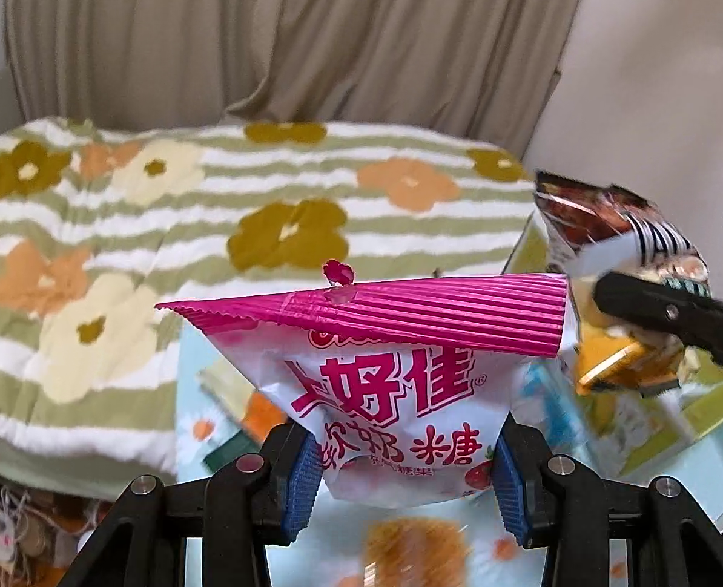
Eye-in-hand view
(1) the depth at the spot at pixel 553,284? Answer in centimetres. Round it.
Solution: 7 centimetres
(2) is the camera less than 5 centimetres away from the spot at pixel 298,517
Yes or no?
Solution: no
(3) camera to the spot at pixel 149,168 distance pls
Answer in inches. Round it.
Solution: 36 inches
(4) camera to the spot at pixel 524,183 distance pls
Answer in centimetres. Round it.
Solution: 114 centimetres
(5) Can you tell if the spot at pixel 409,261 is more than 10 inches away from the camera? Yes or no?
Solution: yes
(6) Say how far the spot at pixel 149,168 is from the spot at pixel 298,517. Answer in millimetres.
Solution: 1101 millimetres
